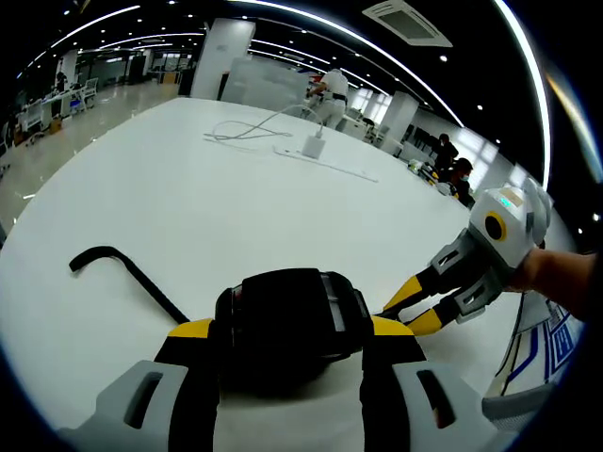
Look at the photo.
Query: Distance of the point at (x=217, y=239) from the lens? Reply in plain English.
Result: Looks like 19.3 centimetres.
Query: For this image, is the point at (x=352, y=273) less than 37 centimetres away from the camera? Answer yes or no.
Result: Yes.
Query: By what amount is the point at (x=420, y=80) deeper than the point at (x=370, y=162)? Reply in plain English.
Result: Close to 224.1 centimetres.
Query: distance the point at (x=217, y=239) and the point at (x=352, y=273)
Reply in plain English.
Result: It's about 15.7 centimetres.
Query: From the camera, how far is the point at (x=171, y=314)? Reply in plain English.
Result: About 11.3 centimetres.
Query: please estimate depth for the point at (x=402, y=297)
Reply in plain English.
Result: 17.4 centimetres or so.
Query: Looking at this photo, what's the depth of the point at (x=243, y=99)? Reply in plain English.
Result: Close to 82.0 centimetres.
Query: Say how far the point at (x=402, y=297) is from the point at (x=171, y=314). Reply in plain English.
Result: Roughly 20.8 centimetres.
